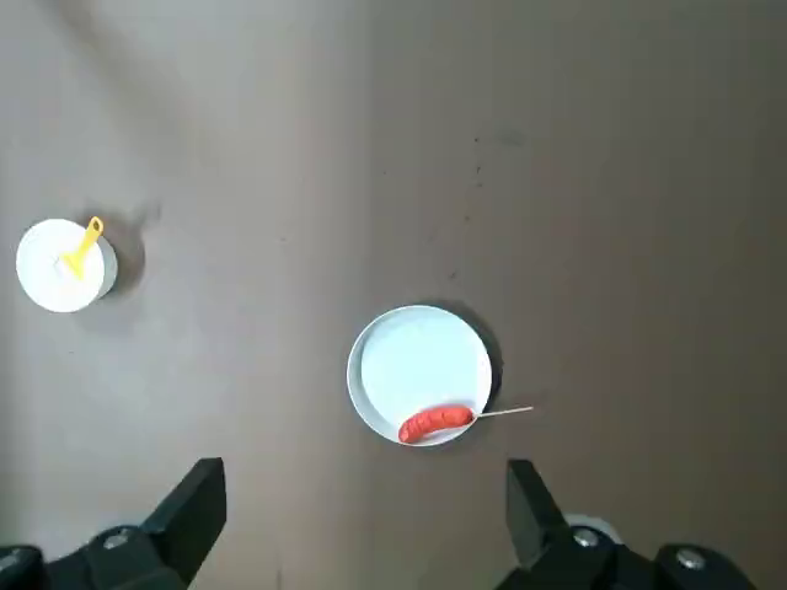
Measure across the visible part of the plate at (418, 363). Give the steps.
Actual span ≈ 18.7 cm
Opposite edges: (346, 376), (491, 376)
Span in the image = 491 - 346 = 145 px
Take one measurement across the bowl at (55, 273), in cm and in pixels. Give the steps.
Actual span ≈ 12.4 cm
Opposite edges: (19, 245), (109, 290)
Span in the image = √((109 - 19)² + (290 - 245)²) = 101 px
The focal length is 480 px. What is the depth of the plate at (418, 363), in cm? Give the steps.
Distance from the camera = focal length × actual span / span in the image = 480 × 18.7 / 145 = 61.9 cm
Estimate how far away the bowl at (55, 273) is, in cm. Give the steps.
Distance from the camera = focal length × actual span / span in the image = 480 × 12.4 / 101 = 58.9 cm
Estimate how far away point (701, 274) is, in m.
0.585
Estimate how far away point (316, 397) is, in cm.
64.0
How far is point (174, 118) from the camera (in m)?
0.619
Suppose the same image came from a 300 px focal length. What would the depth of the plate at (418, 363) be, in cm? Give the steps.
Distance from the camera = focal length × actual span / span in the image = 300 × 18.7 / 145 = 38.7 cm
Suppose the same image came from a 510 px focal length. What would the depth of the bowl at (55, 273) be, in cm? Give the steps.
Distance from the camera = focal length × actual span / span in the image = 510 × 12.4 / 101 = 62.6 cm
